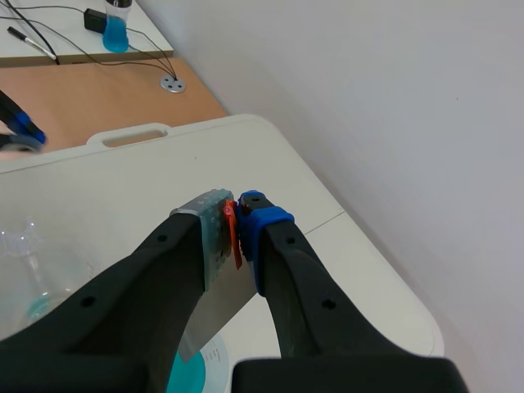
Input: What is the maximum extent of the blue solution @ x=115, y=40? Tell me briefly.
Output: The overall length of the blue solution @ x=115, y=40 works out to 3.5 inches.
Input: How wide is the blue solution @ x=115, y=40, so I know how far to open the claw? Tell me briefly.
Output: To grasp the blue solution @ x=115, y=40, the gripper must open about 2.3 inches.
Input: Please determine how far apart the metal plate @ x=175, y=86 and the blue solution @ x=115, y=40 are. Tell me briefly.
Output: The metal plate @ x=175, y=86 and the blue solution @ x=115, y=40 are 7.8 inches apart.
